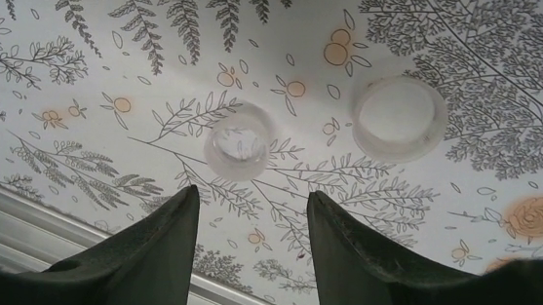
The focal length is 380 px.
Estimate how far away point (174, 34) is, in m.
0.18
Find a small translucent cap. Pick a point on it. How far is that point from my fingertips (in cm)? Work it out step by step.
Where the fingertips would meet: pixel (251, 196), depth ≈ 14.9 cm
Small translucent cap: pixel (401, 113), depth ≈ 18.0 cm
Forward = object depth - fingertip depth = 18.0 - 14.9 = 3.1 cm
Right of the fingertips ≈ 7.0 cm
Down from the fingertips ≈ -3.5 cm
Total distance = √(forward² + right² + down²) = √(3.1² + 7.0² + (-3.5)²) = 8.4 cm
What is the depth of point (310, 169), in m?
0.20
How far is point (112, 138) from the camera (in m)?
0.21
